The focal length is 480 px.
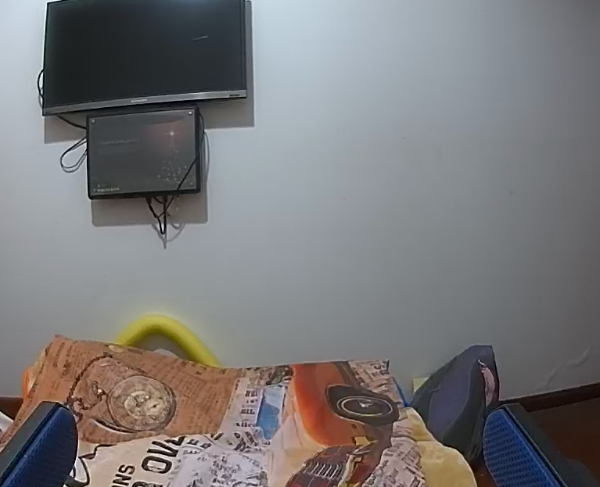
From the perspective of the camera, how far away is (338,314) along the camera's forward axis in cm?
172.4

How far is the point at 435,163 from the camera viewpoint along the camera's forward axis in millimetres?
1714

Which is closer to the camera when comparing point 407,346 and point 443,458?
point 443,458

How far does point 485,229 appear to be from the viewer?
1760 mm

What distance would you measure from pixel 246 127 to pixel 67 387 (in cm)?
108.7

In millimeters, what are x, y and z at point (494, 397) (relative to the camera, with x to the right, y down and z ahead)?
(683, 523, 1522)

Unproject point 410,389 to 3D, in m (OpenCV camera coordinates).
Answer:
(0.432, 0.561, 1.780)

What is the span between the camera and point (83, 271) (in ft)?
5.286

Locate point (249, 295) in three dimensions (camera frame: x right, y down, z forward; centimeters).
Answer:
(-17.5, 18.0, 168.4)

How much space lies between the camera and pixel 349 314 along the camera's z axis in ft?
5.673

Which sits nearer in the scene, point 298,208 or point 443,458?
point 443,458

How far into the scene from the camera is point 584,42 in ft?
5.724

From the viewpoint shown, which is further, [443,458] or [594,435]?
[594,435]

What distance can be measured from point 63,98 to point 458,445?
5.882 ft

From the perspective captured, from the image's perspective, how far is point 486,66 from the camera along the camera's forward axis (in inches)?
67.10

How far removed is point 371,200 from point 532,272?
0.748m

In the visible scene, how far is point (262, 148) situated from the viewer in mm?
1643

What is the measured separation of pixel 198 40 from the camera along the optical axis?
152.0cm

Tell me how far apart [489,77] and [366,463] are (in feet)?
5.165

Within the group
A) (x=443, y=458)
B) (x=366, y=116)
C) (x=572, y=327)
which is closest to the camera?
(x=443, y=458)

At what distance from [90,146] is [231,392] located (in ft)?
3.289

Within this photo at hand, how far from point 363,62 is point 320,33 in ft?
0.611

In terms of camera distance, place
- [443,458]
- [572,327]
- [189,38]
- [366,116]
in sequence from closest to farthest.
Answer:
[443,458]
[189,38]
[366,116]
[572,327]
